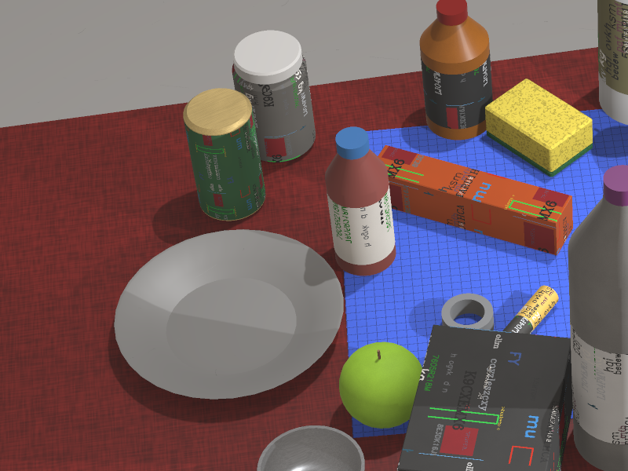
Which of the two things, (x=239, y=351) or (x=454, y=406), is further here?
(x=239, y=351)

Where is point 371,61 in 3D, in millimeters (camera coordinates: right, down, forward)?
(95, -286, 3779)

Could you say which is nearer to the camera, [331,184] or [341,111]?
[331,184]

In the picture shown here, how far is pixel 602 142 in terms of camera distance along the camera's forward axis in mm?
2268

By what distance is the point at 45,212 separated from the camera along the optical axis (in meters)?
2.28

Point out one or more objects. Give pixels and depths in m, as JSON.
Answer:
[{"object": "can", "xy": [224, 154], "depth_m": 2.175}, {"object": "plate", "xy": [228, 314], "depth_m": 2.150}]

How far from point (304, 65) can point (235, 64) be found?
0.07 metres

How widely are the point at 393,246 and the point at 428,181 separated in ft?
0.24

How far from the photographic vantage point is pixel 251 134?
2.18m

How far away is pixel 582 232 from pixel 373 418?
0.29m

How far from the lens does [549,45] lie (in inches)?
148.12

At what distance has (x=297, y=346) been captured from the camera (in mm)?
2106

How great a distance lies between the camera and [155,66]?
12.550 feet

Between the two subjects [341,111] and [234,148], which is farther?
[341,111]

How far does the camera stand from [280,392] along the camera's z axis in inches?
81.87

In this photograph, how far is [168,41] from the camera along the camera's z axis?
3.87 metres

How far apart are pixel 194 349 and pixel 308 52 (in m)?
1.74

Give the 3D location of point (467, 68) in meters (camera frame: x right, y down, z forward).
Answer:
(0.149, -0.162, 2.227)
